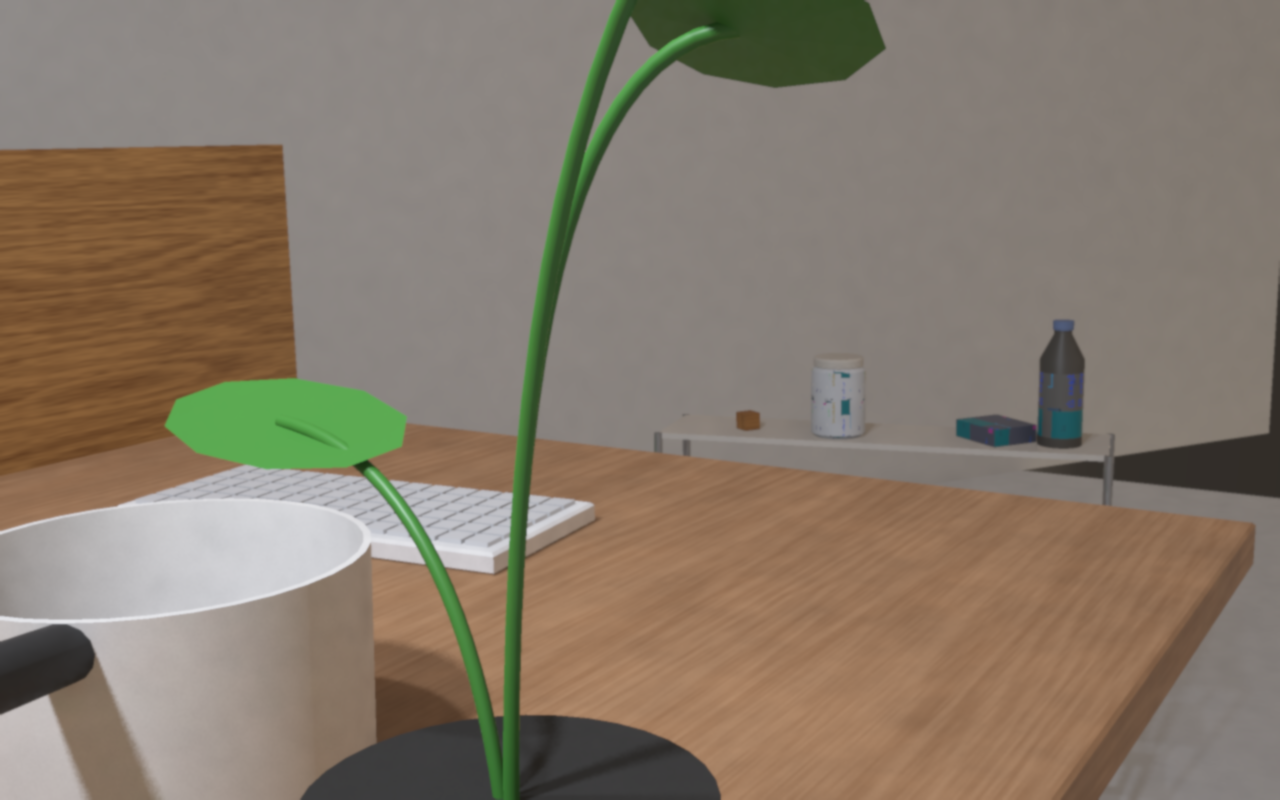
the spot at (59, 1) camera depth (m): 3.35
the spot at (7, 198) camera depth (m): 1.11
the spot at (137, 6) camera depth (m): 3.42
